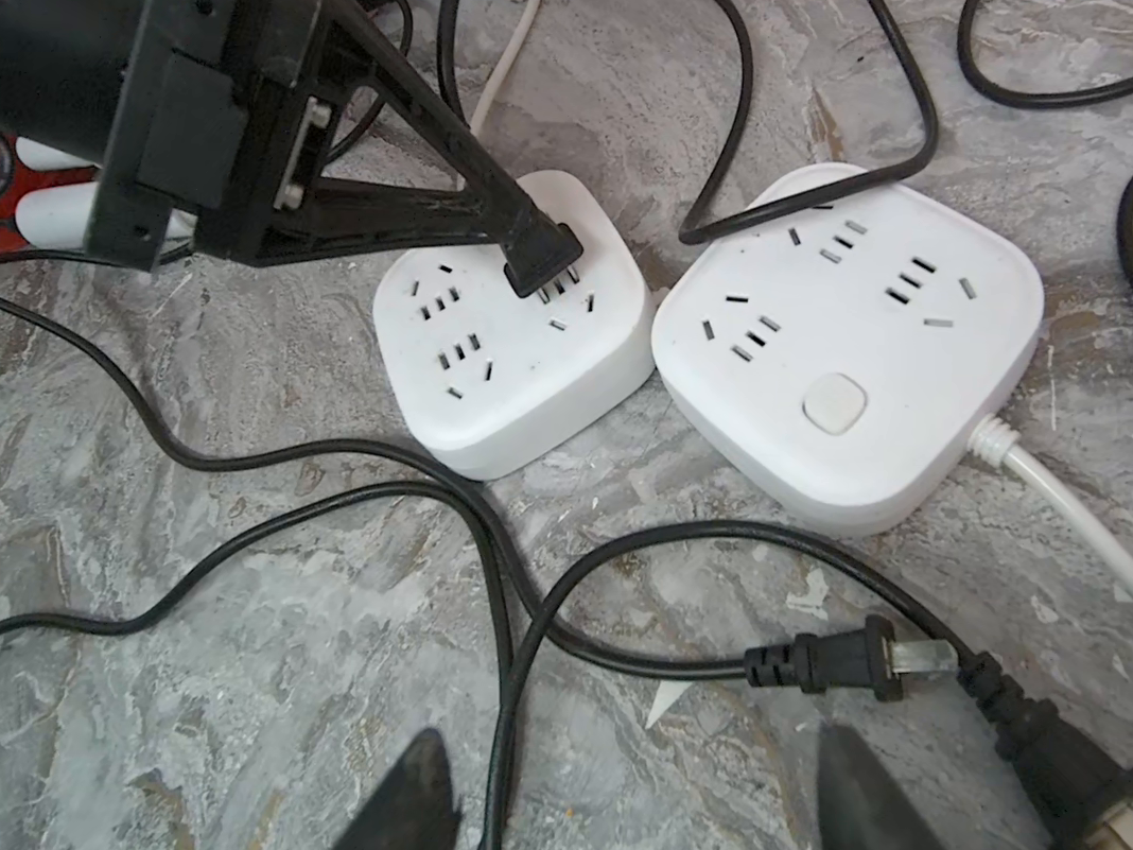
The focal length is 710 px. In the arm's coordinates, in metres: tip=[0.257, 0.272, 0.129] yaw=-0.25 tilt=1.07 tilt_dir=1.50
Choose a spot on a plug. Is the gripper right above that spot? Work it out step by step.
Plug: pixel (860, 657)
Spot straight below the gripper: (779, 815)
Gap right in the image ≈ 0.027 m
Gap up in the image ≈ 0.031 m
Image right, in the arm's axes = (cos(yaw), sin(yaw)) = (cos(-0.25), sin(-0.25)) = (0.969, -0.247)
Image up, in the arm's axes = (-sin(yaw), cos(yaw)) = (0.247, 0.969)
Move = gap right * image right + gap up * image up = 0.027 * (0.969, -0.247) + 0.031 * (0.247, 0.969) = (0.034, 0.023) m
New position = tip + move = (0.257, 0.272) + (0.034, 0.023) = (0.291, 0.295) m
Length of the move = sqrt(0.034^2 + 0.023^2) = 0.041 m
Lined up (within 0.02 m)? 0.041 >= 0.02, so no
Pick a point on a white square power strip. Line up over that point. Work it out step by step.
White square power strip: pixel (846, 330)
Spot straight below the gripper: (779, 815)
Gap right in the image ≈ 0.036 m
Gap up in the image ≈ 0.117 m
Image right, in the arm's axes = (cos(yaw), sin(yaw)) = (cos(-0.25), sin(-0.25)) = (0.969, -0.247)
Image up, in the arm's axes = (-sin(yaw), cos(yaw)) = (0.247, 0.969)
Move = gap right * image right + gap up * image up = 0.036 * (0.969, -0.247) + 0.117 * (0.247, 0.969) = (0.064, 0.104) m
New position = tip + move = (0.257, 0.272) + (0.064, 0.104) = (0.321, 0.376) m
Length of the move = sqrt(0.064^2 + 0.104^2) = 0.122 m
Lined up before moving (within 0.02 m)? 0.122 >= 0.02, so no
